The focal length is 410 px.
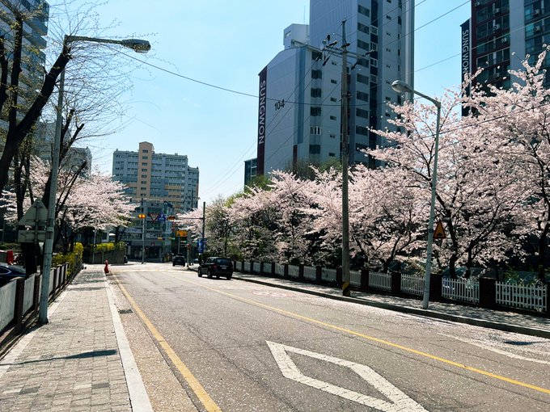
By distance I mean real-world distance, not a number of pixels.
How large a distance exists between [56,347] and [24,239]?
11.6ft

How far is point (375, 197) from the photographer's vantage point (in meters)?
20.7

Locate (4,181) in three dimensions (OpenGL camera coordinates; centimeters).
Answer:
(-676, 62, -1025)

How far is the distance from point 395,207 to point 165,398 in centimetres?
1734

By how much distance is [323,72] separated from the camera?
73.0 meters

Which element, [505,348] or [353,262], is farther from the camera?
[353,262]

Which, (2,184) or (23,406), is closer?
(23,406)

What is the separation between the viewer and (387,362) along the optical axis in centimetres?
668

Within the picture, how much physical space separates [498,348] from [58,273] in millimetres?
16164

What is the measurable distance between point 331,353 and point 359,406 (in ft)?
8.20

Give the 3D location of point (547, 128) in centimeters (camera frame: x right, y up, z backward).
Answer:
(958, 274, -1438)

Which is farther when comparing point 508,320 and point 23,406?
point 508,320

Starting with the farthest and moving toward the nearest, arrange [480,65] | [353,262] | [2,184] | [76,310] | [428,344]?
[480,65] > [353,262] > [76,310] > [2,184] > [428,344]

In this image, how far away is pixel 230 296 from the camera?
17.4 m

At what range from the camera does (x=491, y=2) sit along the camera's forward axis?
64.2 m

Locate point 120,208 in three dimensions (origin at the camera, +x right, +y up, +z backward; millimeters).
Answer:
(-19045, -348, -50406)

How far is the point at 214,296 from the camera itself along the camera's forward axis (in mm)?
16859

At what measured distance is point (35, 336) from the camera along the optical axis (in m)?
8.63

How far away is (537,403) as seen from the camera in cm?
495

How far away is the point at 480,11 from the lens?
215 feet

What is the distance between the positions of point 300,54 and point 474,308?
64.7m

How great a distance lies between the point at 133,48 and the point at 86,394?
825 cm

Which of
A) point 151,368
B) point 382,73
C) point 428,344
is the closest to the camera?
point 151,368
